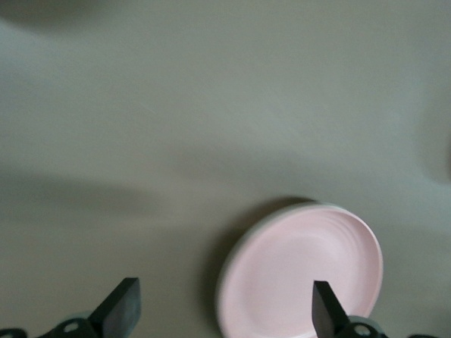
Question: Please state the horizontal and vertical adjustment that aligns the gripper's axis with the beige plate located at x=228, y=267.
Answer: 0.6 centimeters to the left / 3.0 centimeters down.

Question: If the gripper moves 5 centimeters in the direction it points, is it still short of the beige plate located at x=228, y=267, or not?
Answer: Yes.

